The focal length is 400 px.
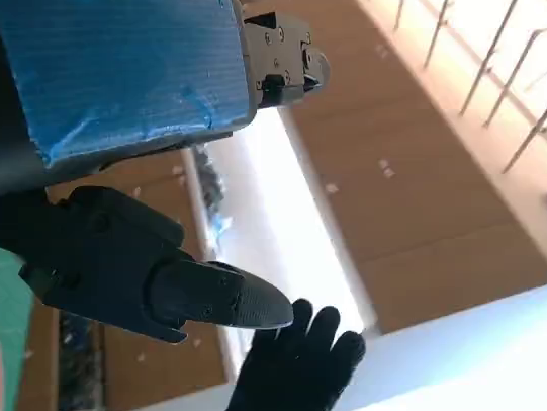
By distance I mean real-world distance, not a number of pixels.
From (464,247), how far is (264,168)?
126.8cm

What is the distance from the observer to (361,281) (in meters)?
1.737

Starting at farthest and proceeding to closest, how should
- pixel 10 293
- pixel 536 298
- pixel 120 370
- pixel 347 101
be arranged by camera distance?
pixel 347 101 → pixel 120 370 → pixel 536 298 → pixel 10 293

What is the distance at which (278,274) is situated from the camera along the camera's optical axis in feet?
6.869

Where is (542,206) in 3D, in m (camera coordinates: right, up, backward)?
(1.440, -0.003, -2.157)

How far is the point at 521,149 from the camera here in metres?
2.285

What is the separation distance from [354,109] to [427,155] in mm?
501

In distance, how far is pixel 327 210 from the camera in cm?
196.4

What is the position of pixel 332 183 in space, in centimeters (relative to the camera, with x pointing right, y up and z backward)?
(29.9, 11.1, -204.6)

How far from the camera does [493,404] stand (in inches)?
37.30

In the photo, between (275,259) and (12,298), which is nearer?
(12,298)

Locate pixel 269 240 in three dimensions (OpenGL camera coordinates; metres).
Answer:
(-0.024, -0.196, -2.228)

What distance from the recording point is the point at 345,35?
2.686m

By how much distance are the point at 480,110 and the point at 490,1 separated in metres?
0.713

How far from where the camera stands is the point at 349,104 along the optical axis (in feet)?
7.627

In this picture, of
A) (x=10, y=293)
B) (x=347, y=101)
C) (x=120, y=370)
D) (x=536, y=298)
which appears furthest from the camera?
(x=347, y=101)

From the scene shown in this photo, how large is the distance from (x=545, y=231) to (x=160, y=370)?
2007 millimetres

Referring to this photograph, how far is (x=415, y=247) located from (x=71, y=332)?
1.499 meters

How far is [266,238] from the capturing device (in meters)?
2.243

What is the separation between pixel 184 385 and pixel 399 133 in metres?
1.621

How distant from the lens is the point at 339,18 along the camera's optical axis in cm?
280.7

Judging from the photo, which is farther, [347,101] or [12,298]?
[347,101]

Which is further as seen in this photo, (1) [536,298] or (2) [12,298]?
(1) [536,298]
